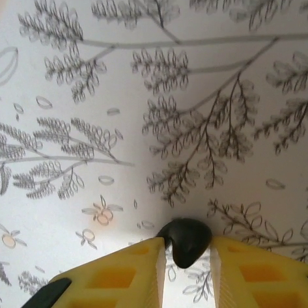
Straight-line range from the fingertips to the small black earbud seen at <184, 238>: 0.3in.
